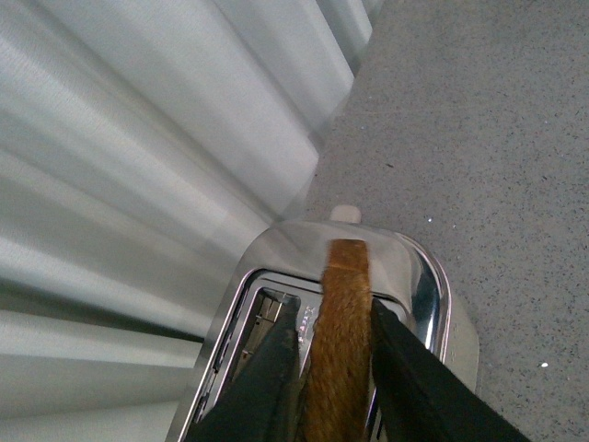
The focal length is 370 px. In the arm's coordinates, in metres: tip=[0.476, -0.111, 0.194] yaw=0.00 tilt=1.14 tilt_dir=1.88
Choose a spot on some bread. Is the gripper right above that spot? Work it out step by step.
Bread: at (340, 342)
Spot straight below the gripper: (323, 307)
Offset right in the picture ≈ 0.006 m
Offset up in the picture ≈ -0.010 m
Picture right, in the arm's axes = (cos(yaw), sin(yaw)) = (cos(0.00), sin(0.00)) = (1.000, 0.000)
Picture up, in the arm's axes = (-sin(yaw), cos(yaw)) = (0.000, 1.000)
Move = offset right * picture right + offset up * picture up = 0.006 * (1.000, 0.000) + (-0.010) * (0.000, 1.000) = (0.006, -0.010) m
New position = tip + move = (0.476, -0.111) + (0.006, -0.010) = (0.482, -0.121) m
Length of the move = sqrt(0.006^2 + (-0.010)^2) = 0.012 m
Lined up (within 0.02 m)? 0.012 < 0.02, so yes
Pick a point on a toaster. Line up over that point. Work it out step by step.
Toaster: at (419, 286)
Spot straight below the gripper: (323, 307)
Offset right in the picture ≈ 0.001 m
Offset up in the picture ≈ 0.039 m
Picture right, in the arm's axes = (cos(yaw), sin(yaw)) = (cos(0.00), sin(0.00)) = (1.000, 0.000)
Picture up, in the arm's axes = (-sin(yaw), cos(yaw)) = (0.000, 1.000)
Move = offset right * picture right + offset up * picture up = 0.001 * (1.000, 0.000) + 0.039 * (0.000, 1.000) = (0.001, 0.039) m
New position = tip + move = (0.476, -0.111) + (0.001, 0.039) = (0.477, -0.072) m
Length of the move = sqrt(0.001^2 + 0.039^2) = 0.039 m
Lined up before the move (within 0.02 m)? 0.039 >= 0.02, so no
